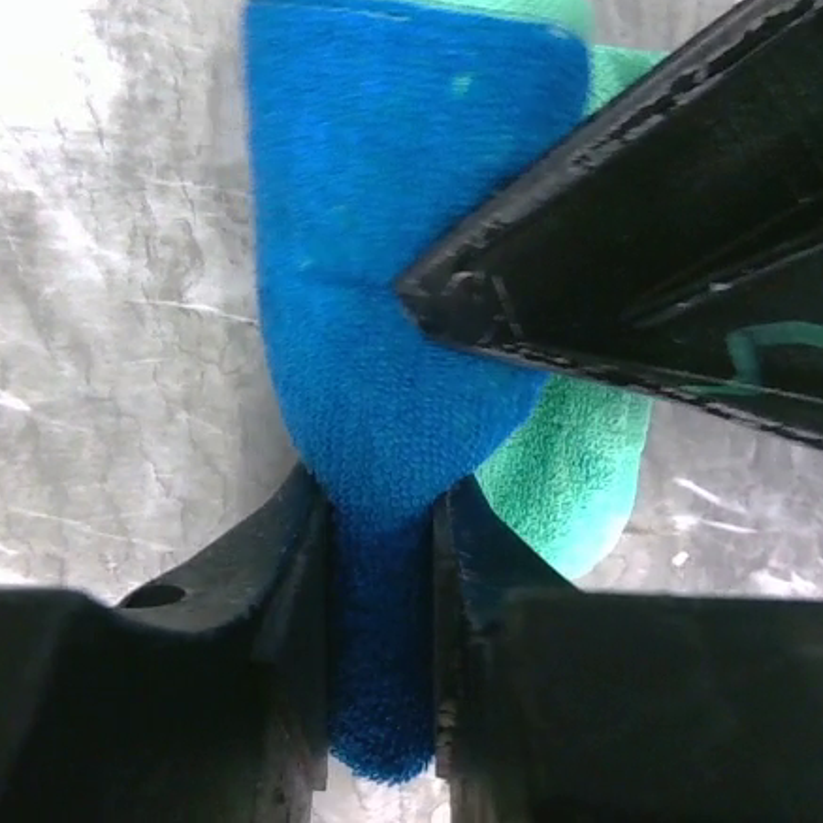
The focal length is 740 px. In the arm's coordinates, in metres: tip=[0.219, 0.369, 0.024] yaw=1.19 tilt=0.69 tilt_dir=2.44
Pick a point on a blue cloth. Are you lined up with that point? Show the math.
Blue cloth: at (392, 108)
Where the gripper would land if lowered vertically: (375, 438)
Error right in the image ~ -0.003 m
Error up in the image ~ 0.064 m
Image right, in the arm's axes = (cos(yaw), sin(yaw)) = (cos(1.19), sin(1.19)) = (0.372, 0.928)
Image up, in the arm's axes = (-sin(yaw), cos(yaw)) = (-0.928, 0.372)
Move = error right * image right + error up * image up = -0.003 * (0.372, 0.928) + 0.064 * (-0.928, 0.372) = (-0.061, 0.021) m
Goal = tip + move = (0.219, 0.369) + (-0.061, 0.021) = (0.158, 0.390) m
Length of the move = sqrt((-0.061)**2 + 0.021**2) = 0.065 m
Lined up (within 0.02 m)? 0.065 >= 0.02, so no
